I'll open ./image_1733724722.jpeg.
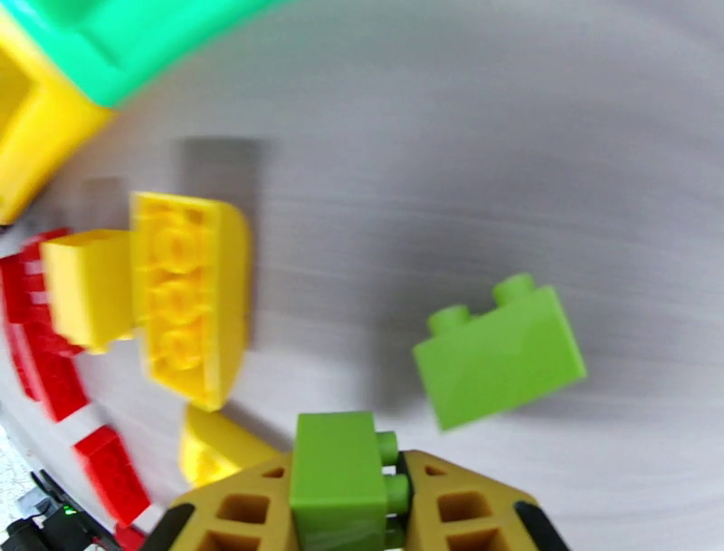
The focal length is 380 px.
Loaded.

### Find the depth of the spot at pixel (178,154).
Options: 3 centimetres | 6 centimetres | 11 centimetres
11 centimetres

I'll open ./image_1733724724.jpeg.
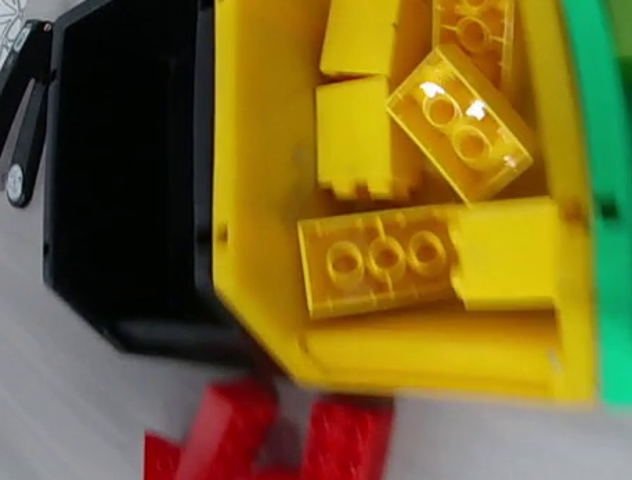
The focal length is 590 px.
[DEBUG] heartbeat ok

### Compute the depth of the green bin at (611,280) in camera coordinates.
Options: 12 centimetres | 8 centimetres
12 centimetres

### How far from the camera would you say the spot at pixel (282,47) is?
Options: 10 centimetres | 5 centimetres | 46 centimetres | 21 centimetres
21 centimetres

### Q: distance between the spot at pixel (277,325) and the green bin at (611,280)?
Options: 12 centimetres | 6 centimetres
12 centimetres

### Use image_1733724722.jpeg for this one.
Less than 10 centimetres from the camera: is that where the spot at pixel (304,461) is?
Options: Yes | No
Yes

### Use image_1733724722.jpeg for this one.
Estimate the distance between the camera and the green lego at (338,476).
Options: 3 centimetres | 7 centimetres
7 centimetres

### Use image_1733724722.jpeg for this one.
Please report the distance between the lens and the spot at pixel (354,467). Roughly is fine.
7 centimetres

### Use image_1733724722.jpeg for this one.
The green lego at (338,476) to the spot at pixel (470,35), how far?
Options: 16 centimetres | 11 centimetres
11 centimetres

